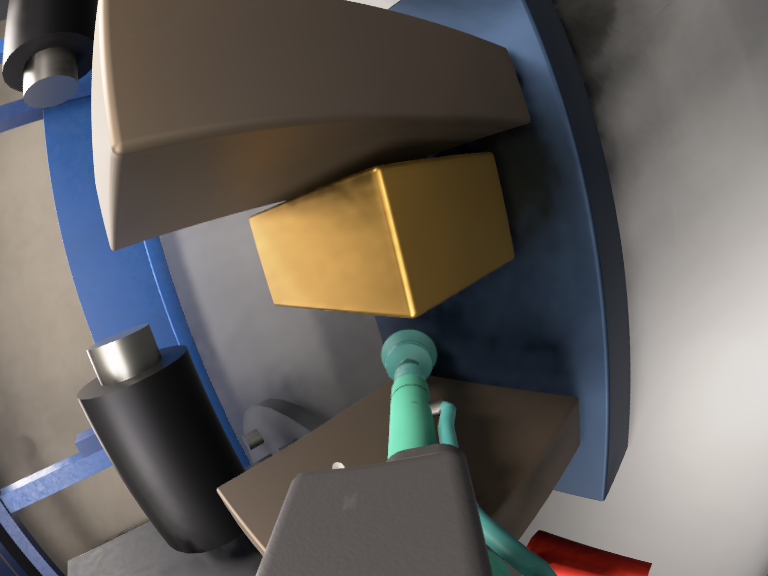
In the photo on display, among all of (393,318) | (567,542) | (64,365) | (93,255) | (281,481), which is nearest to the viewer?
(567,542)

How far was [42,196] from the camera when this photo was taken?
208.9 centimetres

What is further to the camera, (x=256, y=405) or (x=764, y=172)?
(x=256, y=405)

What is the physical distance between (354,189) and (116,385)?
0.429 meters

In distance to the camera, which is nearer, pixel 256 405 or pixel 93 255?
pixel 256 405

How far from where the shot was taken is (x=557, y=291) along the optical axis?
0.148 metres

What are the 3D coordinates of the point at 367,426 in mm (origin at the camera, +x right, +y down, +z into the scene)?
(-9, 72, 186)

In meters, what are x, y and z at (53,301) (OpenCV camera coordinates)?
(-2.667, 0.109, 2.177)

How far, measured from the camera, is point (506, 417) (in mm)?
159

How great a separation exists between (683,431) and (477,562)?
0.212 metres

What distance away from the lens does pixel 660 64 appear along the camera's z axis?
0.115 m

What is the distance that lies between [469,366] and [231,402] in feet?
3.077

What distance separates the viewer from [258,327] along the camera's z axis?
56.2cm

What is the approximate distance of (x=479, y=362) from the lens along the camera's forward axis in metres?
0.194

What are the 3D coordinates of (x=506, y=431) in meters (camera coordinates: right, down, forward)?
(0.053, 0.063, 0.149)

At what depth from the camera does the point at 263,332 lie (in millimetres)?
553

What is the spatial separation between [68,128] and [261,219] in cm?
137.5

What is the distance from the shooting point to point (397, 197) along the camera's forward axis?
0.356 feet

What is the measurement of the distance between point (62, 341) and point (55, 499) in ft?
4.722

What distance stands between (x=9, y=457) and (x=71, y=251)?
106.36 inches

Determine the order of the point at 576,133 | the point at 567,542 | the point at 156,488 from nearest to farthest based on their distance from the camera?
the point at 567,542, the point at 576,133, the point at 156,488

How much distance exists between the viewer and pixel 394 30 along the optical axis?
80mm

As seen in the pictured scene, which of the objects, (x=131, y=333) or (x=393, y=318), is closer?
(x=393, y=318)
